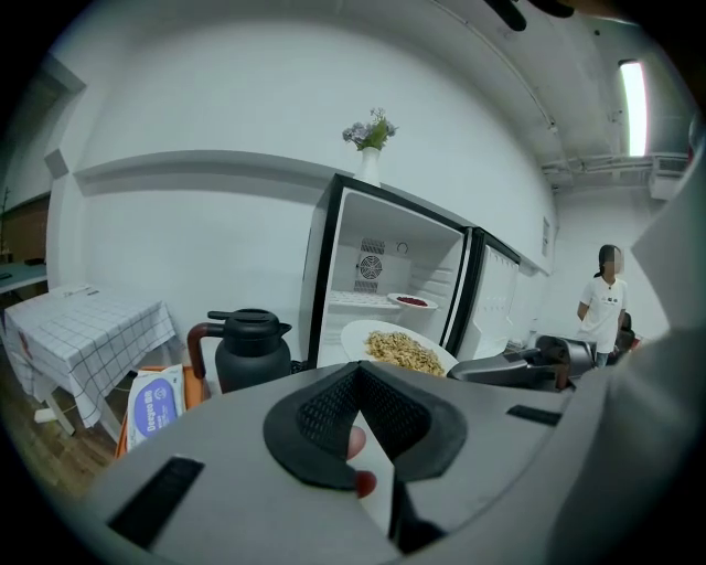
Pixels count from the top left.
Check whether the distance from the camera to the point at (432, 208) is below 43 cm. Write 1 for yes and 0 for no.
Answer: 0
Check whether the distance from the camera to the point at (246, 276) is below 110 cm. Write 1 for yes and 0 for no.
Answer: 1
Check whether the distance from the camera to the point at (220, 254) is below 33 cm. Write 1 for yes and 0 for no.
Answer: 0
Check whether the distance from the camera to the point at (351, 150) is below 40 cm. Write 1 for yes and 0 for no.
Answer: 0
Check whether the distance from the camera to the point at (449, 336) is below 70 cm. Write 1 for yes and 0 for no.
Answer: 1
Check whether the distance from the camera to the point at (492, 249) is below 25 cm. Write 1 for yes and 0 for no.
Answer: 0
